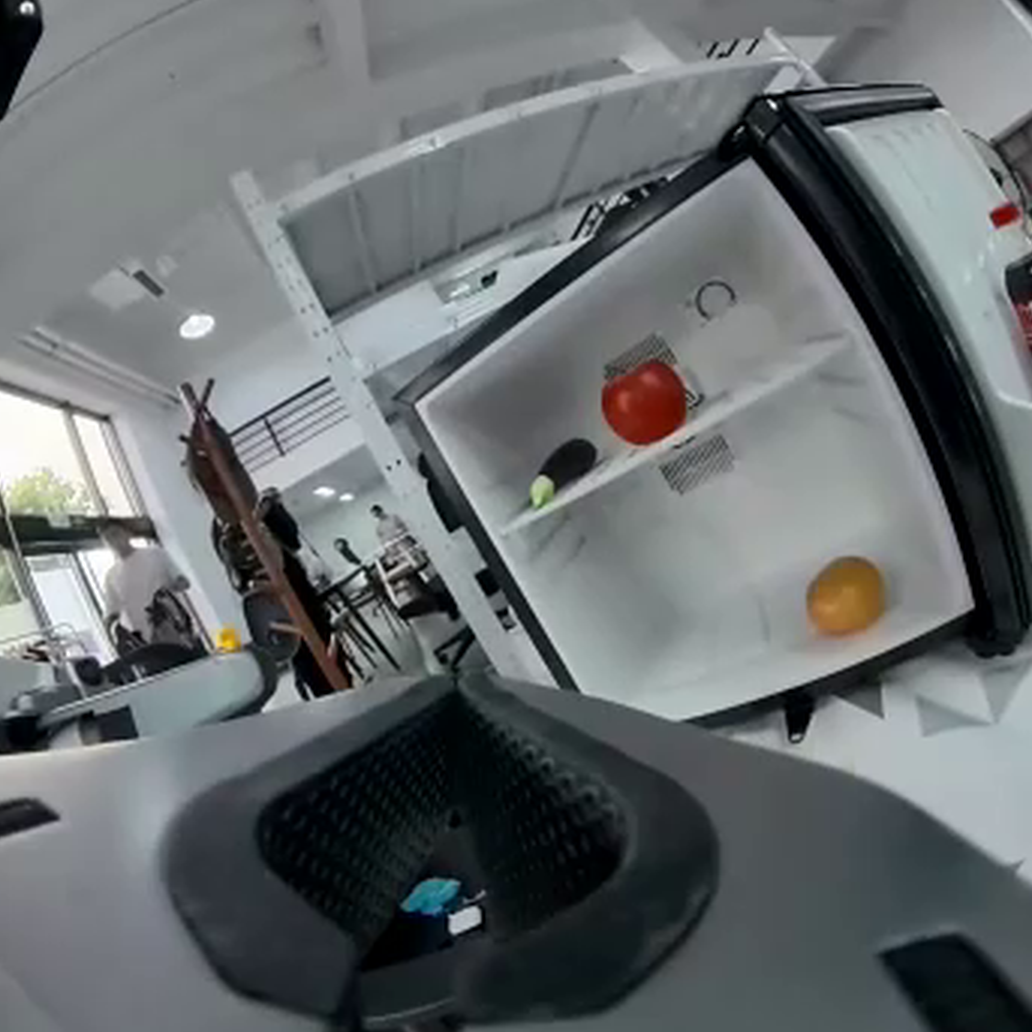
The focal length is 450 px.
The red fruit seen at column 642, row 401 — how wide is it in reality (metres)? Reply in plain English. A gripper closing on the red fruit seen at column 642, row 401 needs an opening of about 0.073 metres.
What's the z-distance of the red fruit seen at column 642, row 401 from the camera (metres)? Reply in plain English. Measured from the camera, the red fruit seen at column 642, row 401 is 0.387 metres away.
